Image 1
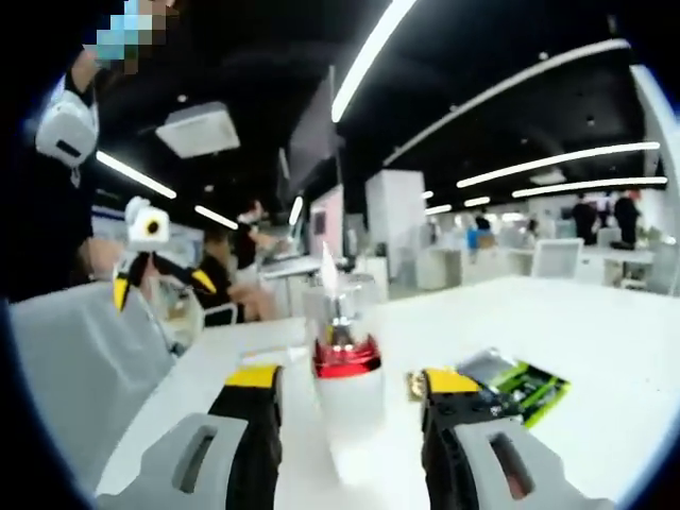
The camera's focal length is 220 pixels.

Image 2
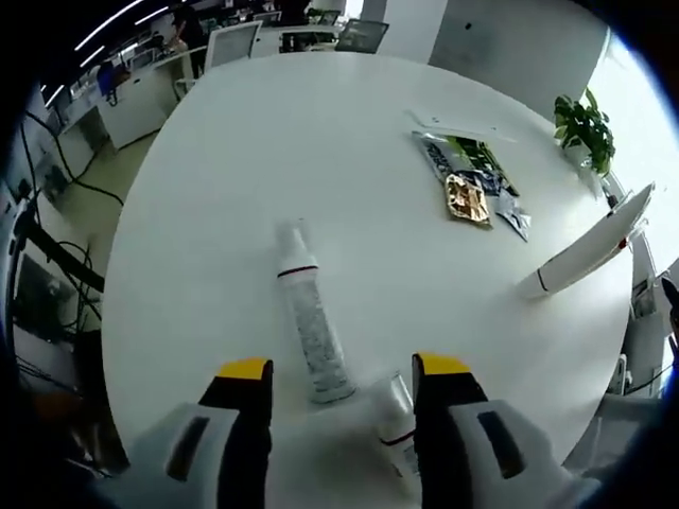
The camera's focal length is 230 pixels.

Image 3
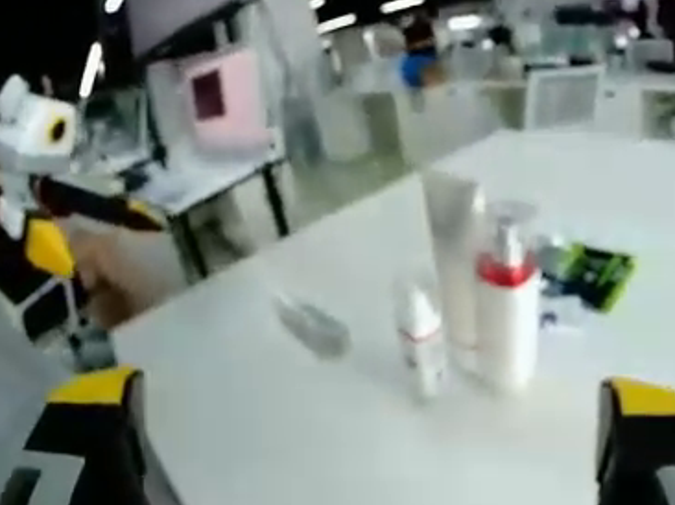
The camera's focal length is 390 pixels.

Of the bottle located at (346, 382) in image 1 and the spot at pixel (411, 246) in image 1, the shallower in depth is the bottle located at (346, 382) in image 1.
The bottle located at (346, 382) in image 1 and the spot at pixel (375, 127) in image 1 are 3.86 meters apart.
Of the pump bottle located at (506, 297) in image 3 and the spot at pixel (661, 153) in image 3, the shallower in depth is the pump bottle located at (506, 297) in image 3.
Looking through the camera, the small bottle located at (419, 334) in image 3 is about 0.28 meters away.
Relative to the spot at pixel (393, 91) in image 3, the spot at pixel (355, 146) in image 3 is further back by 0.95 meters.
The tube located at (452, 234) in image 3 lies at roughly 0.29 meters from the camera.
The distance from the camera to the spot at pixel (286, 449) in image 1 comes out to 0.15 meters.
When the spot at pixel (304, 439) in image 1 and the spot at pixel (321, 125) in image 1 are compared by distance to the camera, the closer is the spot at pixel (304, 439) in image 1.
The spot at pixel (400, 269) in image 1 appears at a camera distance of 4.42 meters.
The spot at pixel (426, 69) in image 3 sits 2.81 meters from the camera.
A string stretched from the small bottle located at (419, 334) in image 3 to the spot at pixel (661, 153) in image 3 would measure 0.84 meters.
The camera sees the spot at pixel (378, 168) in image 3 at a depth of 3.68 meters.
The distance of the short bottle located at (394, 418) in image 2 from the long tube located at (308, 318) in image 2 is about 0.08 meters.
